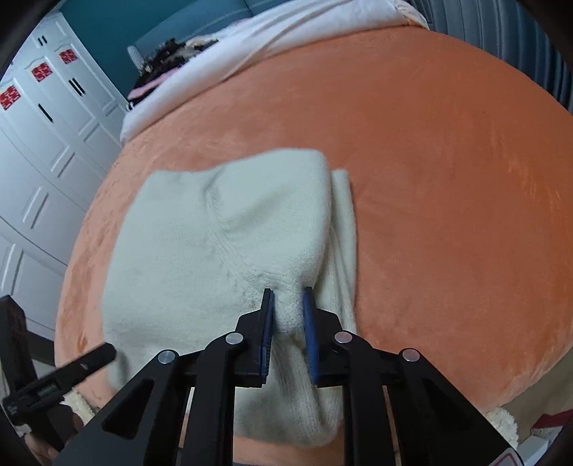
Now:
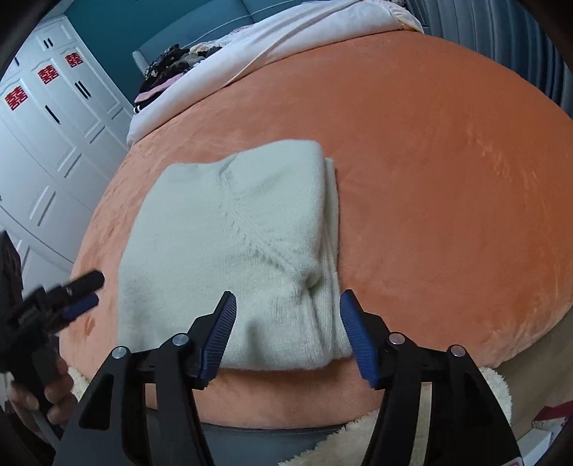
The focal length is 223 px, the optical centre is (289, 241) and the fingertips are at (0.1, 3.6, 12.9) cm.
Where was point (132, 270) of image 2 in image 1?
[117, 293]
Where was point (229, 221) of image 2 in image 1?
[214, 250]
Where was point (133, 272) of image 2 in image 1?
[117, 295]
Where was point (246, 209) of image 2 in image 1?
[234, 236]
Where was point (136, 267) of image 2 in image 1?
[121, 290]
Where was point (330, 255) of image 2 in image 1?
[346, 296]
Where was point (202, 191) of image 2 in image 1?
[185, 210]
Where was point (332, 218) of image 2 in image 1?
[347, 248]
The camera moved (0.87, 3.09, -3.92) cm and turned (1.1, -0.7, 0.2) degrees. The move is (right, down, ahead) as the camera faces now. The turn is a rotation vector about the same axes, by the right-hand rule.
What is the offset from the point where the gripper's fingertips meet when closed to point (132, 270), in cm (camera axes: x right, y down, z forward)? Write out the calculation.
Match in image 1: (117, 293)
Lens distortion: too large to triangulate
Depth ≈ 19.5 cm
Right of the camera ≈ -16.8 cm
Down from the camera ≈ 3.1 cm
From the fingertips = (right, down, depth) - fingertips = (-16.8, 3.1, 19.5) - (0.1, 3.6, 12.9) = (-16.9, -0.5, 6.6) cm
Would the fingertips close on that exact spot? no
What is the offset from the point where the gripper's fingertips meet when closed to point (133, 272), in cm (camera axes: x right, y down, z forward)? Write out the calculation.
Match in image 1: (117, 295)
Lens distortion: too large to triangulate
Depth ≈ 19.4 cm
Right of the camera ≈ -16.7 cm
Down from the camera ≈ 3.3 cm
From the fingertips = (right, down, depth) - fingertips = (-16.7, 3.3, 19.4) - (0.1, 3.6, 12.9) = (-16.8, -0.3, 6.5) cm
Would the fingertips close on that exact spot? no
